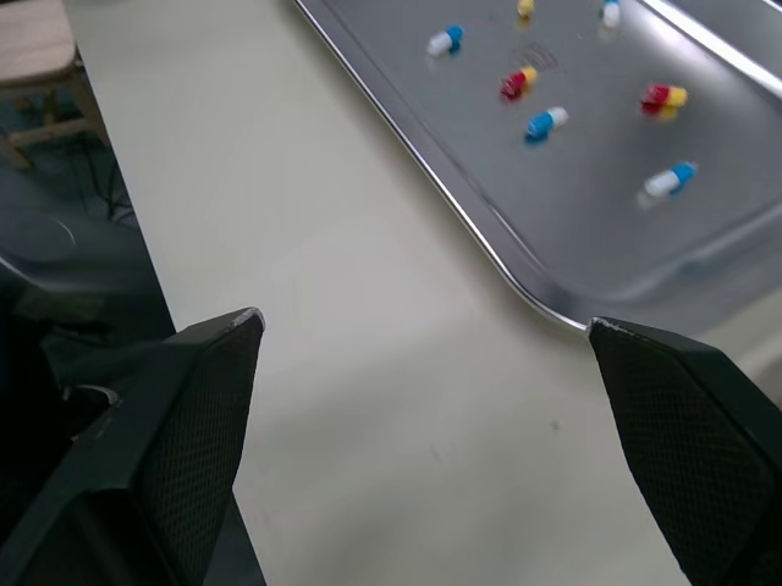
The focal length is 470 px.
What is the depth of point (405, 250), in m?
0.19
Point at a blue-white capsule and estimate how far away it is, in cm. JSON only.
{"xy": [544, 122], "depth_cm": 21.6}
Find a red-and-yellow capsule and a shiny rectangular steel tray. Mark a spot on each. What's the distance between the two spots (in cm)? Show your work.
Red-and-yellow capsule: pixel (657, 94), depth: about 22.6 cm
Shiny rectangular steel tray: pixel (552, 210), depth: about 20.0 cm
Difference in the image plane: about 8.8 cm
Depth difference = 22.6 - 20.0 = 2.6 cm
Distance = sqrt(difference in the image plane^2 + depth difference^2) = sqrt(8.8^2 + 2.6^2) = 9.2 cm
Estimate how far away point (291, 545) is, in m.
0.14
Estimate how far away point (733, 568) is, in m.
0.06
